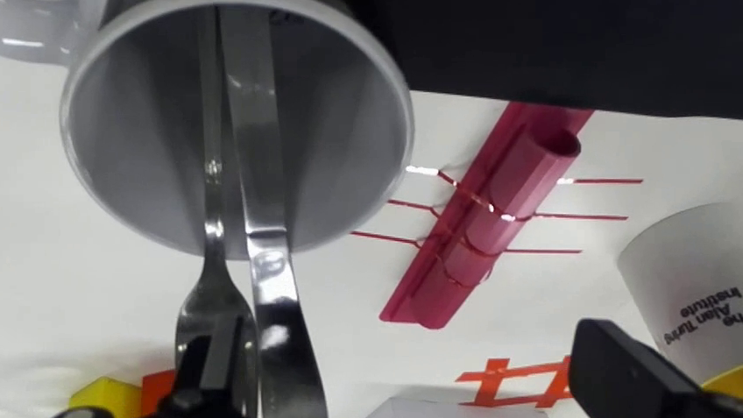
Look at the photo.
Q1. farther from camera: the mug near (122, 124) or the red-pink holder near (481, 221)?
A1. the red-pink holder

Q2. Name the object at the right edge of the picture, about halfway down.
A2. a white cup with black lettering

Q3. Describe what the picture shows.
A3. A grey cup holding metal cutlery is seen close up above a white surface, with a red-pink tube-shaped object, a white cup with printed text, some colourful blocks and dark gripper fingers also in view.

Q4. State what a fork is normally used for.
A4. It is used for picking up and eating food.

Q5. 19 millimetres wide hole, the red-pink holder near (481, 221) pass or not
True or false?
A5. false

